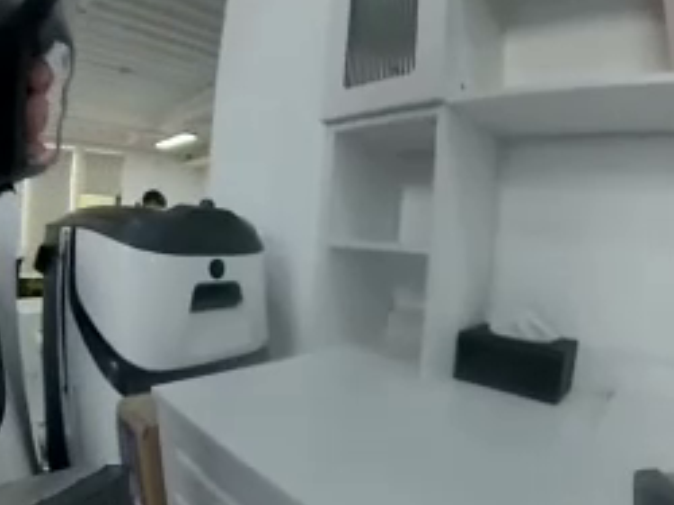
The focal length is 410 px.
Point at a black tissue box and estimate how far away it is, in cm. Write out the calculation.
Location: (516, 363)
Edges: (455, 340), (572, 372)
Span in pixels = √((572 - 455)² + (372 - 340)²) = 121 px
Actual span ≈ 22.2 cm
Depth = focal length × actual span / span in pixels = 410 × 22.2 / 121 = 75.2 cm
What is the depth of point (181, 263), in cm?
94.7
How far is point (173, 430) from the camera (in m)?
0.57
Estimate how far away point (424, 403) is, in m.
0.65
